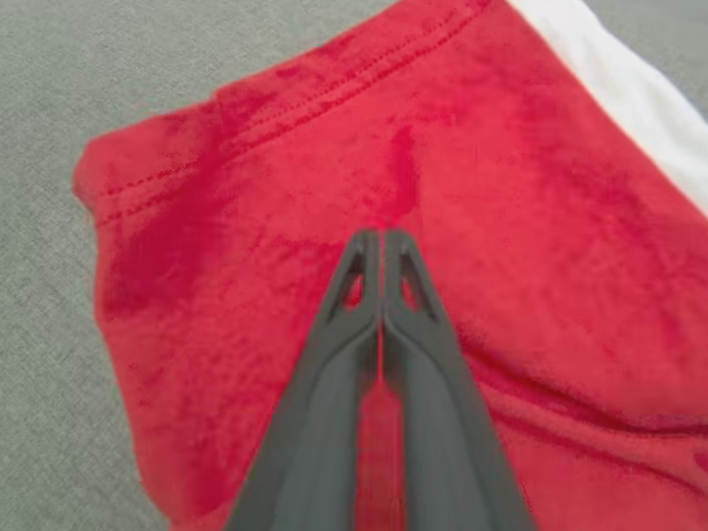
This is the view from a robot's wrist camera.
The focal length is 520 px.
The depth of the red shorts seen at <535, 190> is 11.7cm.
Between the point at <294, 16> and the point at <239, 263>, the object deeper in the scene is the point at <294, 16>.
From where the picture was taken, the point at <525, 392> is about 10.8cm away.
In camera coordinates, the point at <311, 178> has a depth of 13.2cm.
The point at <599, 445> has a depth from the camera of 10.5cm.
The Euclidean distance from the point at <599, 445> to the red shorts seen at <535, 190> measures 5.7cm.
